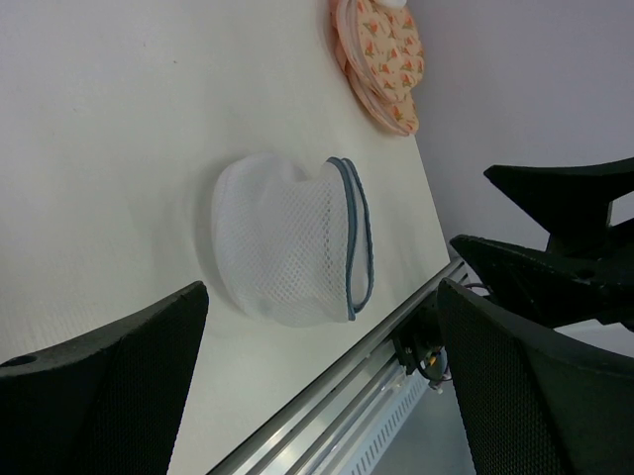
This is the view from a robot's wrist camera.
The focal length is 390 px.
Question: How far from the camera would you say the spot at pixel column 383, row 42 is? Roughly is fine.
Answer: 65 centimeters

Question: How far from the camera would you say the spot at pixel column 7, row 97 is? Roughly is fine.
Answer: 25 centimeters

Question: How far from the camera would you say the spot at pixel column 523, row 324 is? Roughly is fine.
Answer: 10 centimeters

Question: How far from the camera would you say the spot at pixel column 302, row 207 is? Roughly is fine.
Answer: 31 centimeters

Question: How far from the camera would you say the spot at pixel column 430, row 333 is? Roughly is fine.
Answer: 61 centimeters

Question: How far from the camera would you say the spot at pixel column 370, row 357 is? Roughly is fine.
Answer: 51 centimeters

